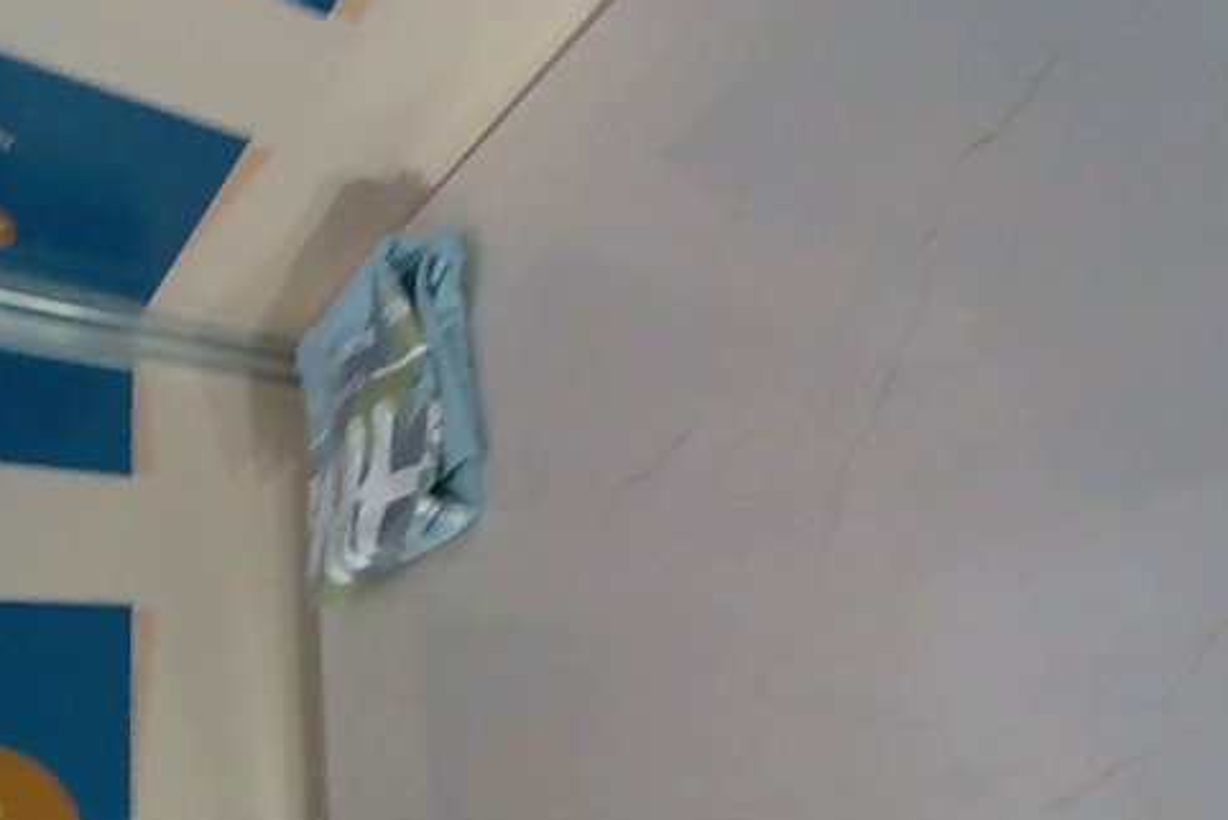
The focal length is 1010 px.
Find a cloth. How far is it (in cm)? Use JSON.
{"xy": [386, 366], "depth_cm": 68.3}
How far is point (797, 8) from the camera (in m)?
0.476
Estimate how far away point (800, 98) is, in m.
0.470
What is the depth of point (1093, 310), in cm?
35.4
